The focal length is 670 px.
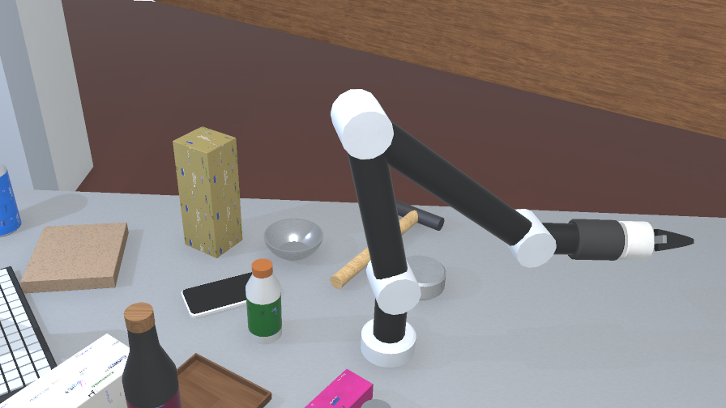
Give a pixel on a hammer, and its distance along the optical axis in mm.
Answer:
[406,224], 1266 mm

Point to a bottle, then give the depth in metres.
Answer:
[263,303], 0.970 metres

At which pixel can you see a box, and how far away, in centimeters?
(76, 257), 113.4 centimeters

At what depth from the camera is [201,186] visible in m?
1.122

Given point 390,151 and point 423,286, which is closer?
point 390,151

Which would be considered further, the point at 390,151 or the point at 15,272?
the point at 15,272

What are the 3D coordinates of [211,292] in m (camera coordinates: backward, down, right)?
(-1.096, 0.144, -0.247)

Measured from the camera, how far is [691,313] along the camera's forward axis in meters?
1.111

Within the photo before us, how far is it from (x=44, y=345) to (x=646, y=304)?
946 millimetres

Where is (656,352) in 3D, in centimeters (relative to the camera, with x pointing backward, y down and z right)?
(-103.0, 22.7, 44.9)

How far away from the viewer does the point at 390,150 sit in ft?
2.656

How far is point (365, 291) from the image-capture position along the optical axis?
1126mm

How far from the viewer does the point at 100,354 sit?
88.0cm

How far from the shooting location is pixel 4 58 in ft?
6.847

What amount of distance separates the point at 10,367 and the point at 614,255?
0.876m

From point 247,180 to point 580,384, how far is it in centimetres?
215.5

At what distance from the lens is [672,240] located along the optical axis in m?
1.001

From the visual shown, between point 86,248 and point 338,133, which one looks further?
point 86,248

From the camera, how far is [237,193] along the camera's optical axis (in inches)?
46.46

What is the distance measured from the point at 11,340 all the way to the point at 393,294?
55.7 centimetres
